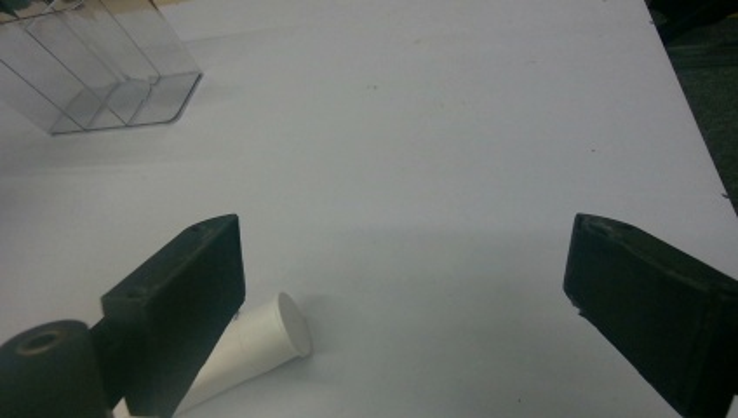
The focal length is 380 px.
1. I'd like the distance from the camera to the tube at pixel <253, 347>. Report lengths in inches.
5.5 in
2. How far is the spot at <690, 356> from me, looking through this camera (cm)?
6.1 cm
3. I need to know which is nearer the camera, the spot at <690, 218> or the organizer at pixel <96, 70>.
The spot at <690, 218>
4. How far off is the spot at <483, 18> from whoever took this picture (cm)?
25.7 cm
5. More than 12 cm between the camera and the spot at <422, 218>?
Yes
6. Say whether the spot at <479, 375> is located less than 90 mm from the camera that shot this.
No
